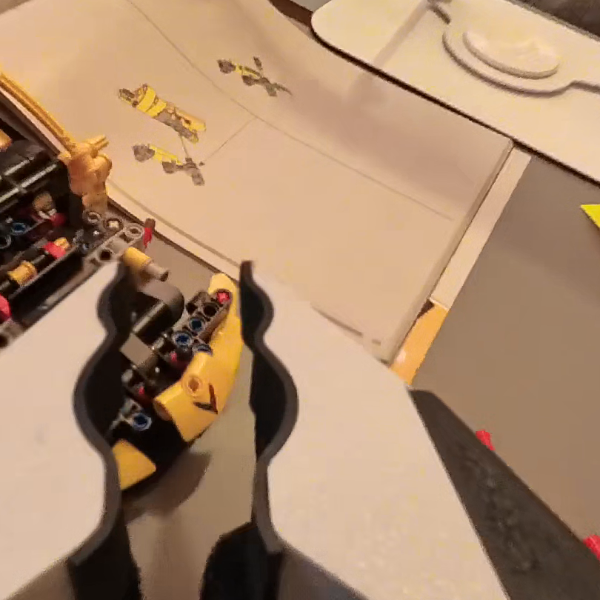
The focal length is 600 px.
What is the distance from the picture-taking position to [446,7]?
0.446m

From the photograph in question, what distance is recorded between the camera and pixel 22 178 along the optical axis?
192 mm

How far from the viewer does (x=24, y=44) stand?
0.263 metres

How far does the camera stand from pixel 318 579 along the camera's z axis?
0.067 m

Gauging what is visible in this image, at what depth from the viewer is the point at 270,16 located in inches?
14.45

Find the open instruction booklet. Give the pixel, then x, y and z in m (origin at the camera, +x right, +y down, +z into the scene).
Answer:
(291, 176), at (-0.010, -0.058, 0.295)

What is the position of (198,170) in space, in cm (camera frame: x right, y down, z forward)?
(-5.2, -6.0, 27.9)

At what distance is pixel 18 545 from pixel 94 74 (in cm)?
25.7

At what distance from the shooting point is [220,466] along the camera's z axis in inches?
7.59

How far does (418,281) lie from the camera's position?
10.81 inches

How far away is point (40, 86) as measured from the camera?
0.256 meters

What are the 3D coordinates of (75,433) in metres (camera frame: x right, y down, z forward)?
(-0.033, 0.019, 0.080)
